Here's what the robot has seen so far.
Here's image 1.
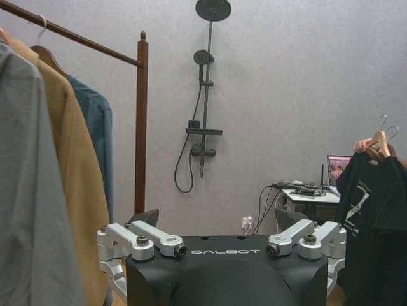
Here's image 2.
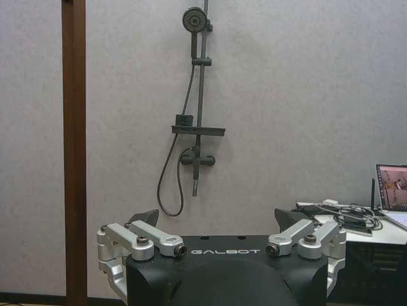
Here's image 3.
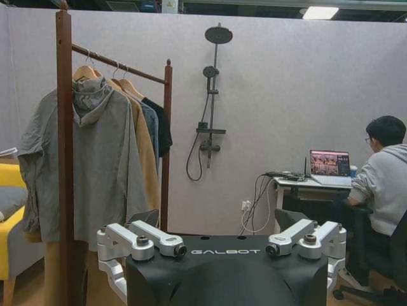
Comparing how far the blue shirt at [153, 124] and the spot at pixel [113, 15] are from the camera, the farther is the spot at pixel [113, 15].
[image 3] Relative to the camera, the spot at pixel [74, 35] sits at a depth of 2.35 metres.
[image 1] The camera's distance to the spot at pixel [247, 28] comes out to 1.87 metres.
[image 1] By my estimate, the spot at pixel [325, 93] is 1.90 metres from the camera.
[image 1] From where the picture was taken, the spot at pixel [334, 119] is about 1.92 metres away.
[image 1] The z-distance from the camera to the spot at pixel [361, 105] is 1.90 metres.
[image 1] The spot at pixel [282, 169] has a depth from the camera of 1.97 metres.
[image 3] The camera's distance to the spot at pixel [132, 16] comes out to 2.26 metres.
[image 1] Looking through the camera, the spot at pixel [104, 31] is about 1.90 metres away.
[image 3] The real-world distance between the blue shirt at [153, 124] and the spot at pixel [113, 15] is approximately 1.79 metres.
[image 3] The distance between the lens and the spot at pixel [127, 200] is 0.92 metres.
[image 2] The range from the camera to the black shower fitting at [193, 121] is 1.38 metres.
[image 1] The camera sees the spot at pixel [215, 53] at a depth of 1.90 metres.
